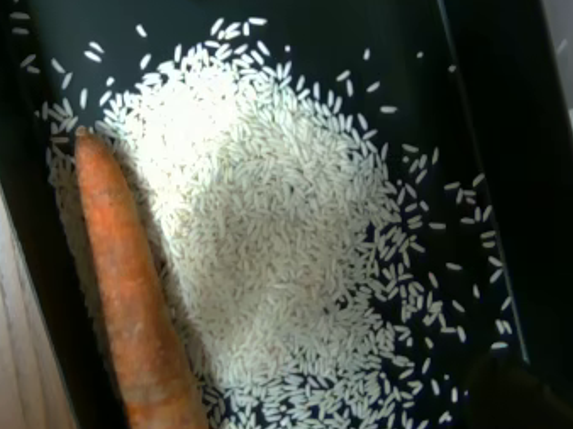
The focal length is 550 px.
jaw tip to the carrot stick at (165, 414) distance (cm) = 10
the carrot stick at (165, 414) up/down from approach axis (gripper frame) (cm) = down 8
